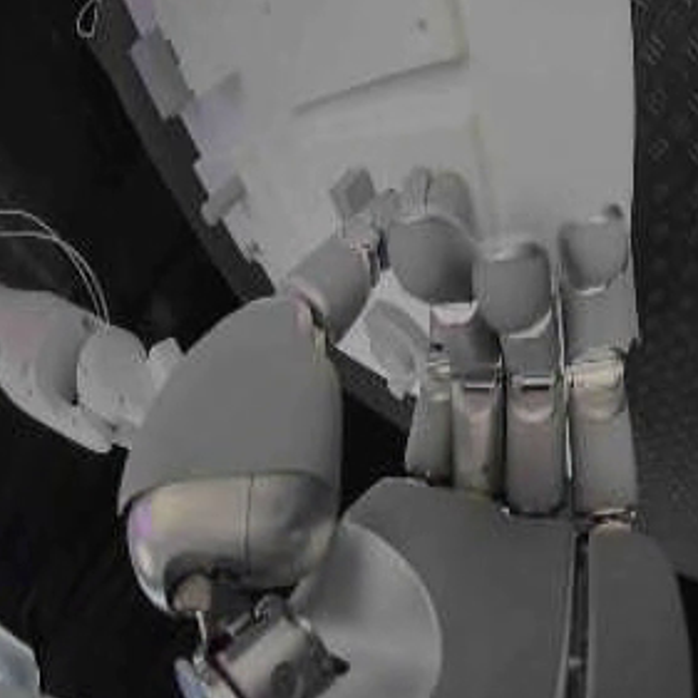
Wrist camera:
Need depth of point column 681, row 391 from the camera. I need it in mm. Return JSON.
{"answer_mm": 102}
Let me know how far beyond point column 634, row 36 point column 257, row 276 sits along the viewing direction. I need it in mm. Return JSON.
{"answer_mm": 439}
Estimate how far from the lens point column 271, row 75 is. I need it in mm. Return JSON.
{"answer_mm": 158}
